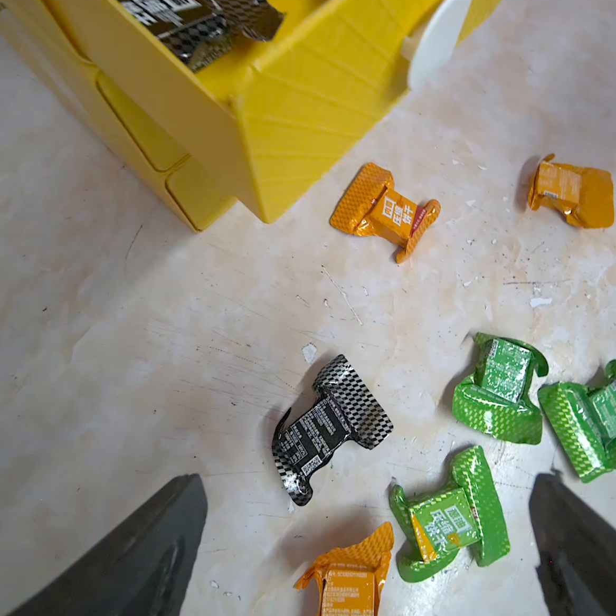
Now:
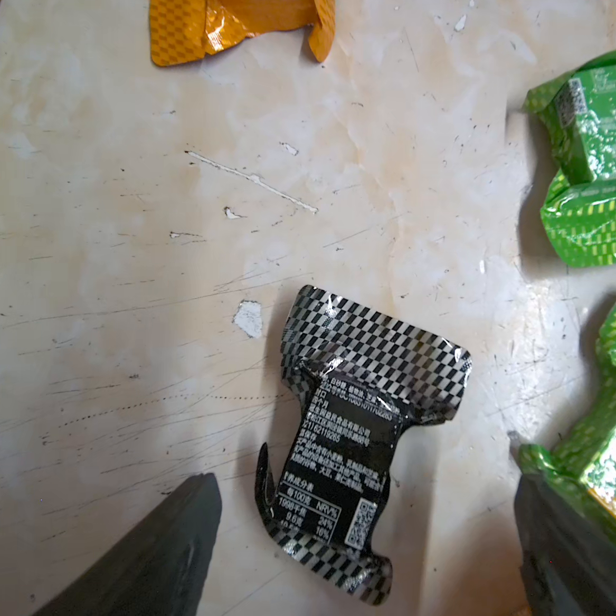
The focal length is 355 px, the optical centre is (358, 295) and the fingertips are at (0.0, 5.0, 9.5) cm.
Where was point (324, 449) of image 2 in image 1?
[313, 424]
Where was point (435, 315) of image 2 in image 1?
[388, 402]
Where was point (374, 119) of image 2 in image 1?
[407, 301]
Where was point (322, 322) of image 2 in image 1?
[339, 374]
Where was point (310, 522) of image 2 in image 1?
[292, 450]
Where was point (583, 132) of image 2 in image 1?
[487, 364]
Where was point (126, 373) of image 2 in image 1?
[246, 342]
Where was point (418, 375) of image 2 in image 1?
[366, 422]
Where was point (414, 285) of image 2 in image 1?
[386, 383]
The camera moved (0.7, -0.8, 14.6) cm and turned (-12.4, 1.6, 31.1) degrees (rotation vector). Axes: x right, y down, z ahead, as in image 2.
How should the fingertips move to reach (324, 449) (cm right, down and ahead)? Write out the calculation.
In image 1: (313, 424)
Lens distortion: small
With the camera's turn undone = (313, 424) rotated by (12.4, -1.6, -31.1) degrees = (356, 353)
Parallax in y = 353 − 449 = -96 px
Pixels from centre = 353 − 295 = 58 px
Depth = (focal length × move down − pixels from centre × move ahead) ÷ parallax = (355 × (-0.8) − 58 × 14.6) ÷ (-96) = (-284 − 846.8) ÷ (-96) = -1130.8 ÷ (-96) = 11.8 cm
Right of the camera ≈ -1.2 cm
Down from the camera ≈ 4.8 cm
Offset = (right, down, depth) − fingertips = (-1.2, 4.8, 11.8) − (0.0, 5.0, 9.5) = (-1.2, -0.2, 2.3) cm
Would the fingertips close on that exact spot? no
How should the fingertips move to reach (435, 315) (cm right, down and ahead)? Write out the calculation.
In image 1: (388, 402)
Lens distortion: small, but non-square pixels can throw off triangulation
Estimated depth ≈ 13.8 cm
Right of the camera = (x − centre x) × depth ÷ focal length = (435 − 358) × 13.8 ÷ 355 = 3.0 cm
Down from the camera = (y − centre y) × depth ÷ focal length = (315 − 295) × 13.8 ÷ 355 = 0.8 cm
Offset = (right, down, depth) − fingertips = (3.0, 0.8, 13.8) − (0.0, 5.0, 9.5) = (3.0, -4.2, 4.3) cm
Would the fingertips close on that exact spot? no
